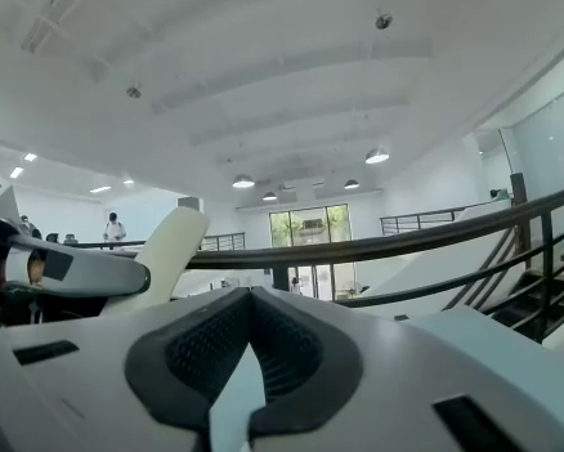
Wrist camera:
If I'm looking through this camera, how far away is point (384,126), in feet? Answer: 15.1 feet
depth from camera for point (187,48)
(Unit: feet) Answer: 6.1 feet
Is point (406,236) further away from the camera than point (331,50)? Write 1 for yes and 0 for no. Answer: 0
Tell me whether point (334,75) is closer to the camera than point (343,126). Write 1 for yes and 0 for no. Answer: 1
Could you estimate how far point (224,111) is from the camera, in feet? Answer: 11.9 feet
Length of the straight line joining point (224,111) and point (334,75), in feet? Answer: 7.9 feet
